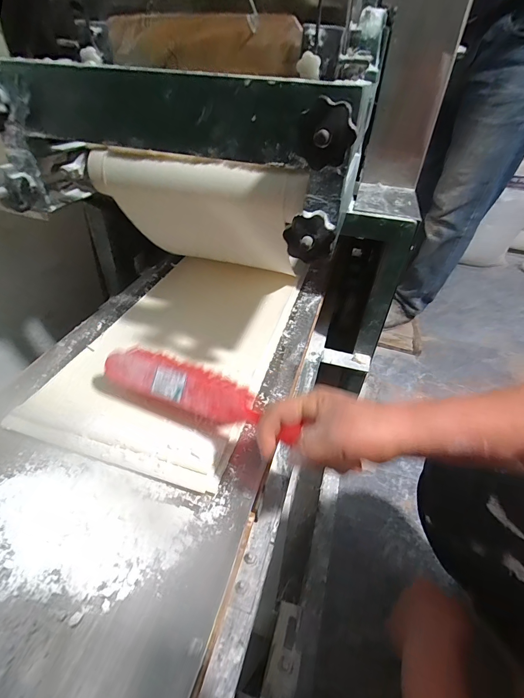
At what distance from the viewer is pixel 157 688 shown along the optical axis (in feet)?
0.771

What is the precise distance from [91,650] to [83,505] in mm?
114

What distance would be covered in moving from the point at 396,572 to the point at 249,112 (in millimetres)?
812

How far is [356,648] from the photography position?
1.935 feet

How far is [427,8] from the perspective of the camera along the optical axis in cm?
53.8

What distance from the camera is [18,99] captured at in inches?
13.11

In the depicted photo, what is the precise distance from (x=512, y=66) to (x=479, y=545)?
3.030 ft

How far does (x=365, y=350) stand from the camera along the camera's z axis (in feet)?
2.101

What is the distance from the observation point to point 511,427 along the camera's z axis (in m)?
0.273

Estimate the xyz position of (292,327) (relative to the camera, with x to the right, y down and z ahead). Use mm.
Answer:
(51, -36, 557)

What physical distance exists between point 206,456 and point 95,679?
0.173 metres

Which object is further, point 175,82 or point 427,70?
point 427,70

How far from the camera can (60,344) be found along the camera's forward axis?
1.634ft

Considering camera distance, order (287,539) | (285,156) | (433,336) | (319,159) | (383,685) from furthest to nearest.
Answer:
(433,336)
(287,539)
(383,685)
(285,156)
(319,159)

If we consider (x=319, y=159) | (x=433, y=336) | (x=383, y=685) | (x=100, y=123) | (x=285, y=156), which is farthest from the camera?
(x=433, y=336)

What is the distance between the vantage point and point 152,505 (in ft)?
1.081

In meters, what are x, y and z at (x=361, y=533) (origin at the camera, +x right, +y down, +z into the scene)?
(0.209, 0.388, 0.716)

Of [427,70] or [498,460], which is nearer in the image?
[498,460]

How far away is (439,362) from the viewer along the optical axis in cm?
120.5

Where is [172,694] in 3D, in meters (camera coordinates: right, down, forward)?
(-0.060, 0.233, 0.234)

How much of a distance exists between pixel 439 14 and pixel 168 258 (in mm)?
658

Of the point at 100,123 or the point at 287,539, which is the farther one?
the point at 287,539

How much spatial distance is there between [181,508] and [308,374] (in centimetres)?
33.2
